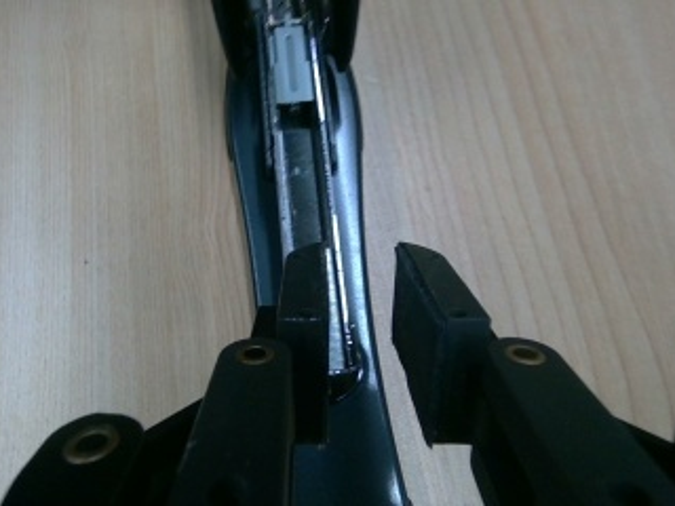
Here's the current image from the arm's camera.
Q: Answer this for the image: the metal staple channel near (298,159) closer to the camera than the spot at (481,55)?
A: yes
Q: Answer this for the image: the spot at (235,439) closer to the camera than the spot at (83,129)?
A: yes
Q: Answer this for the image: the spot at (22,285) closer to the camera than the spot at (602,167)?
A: yes
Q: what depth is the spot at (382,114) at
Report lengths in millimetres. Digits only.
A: 194
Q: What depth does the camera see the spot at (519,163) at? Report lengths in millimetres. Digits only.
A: 192
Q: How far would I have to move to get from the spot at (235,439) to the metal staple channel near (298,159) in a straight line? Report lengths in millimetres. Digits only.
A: 110
